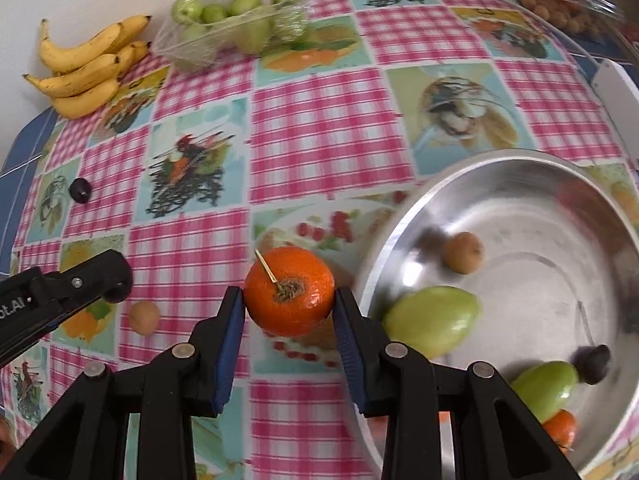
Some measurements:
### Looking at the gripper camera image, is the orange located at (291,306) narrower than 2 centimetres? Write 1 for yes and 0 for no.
0

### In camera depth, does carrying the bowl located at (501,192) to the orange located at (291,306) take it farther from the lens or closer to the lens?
Closer.

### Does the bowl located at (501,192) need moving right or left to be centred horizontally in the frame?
Left.

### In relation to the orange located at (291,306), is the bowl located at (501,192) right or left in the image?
Right.

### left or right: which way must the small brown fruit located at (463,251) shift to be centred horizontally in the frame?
Left.

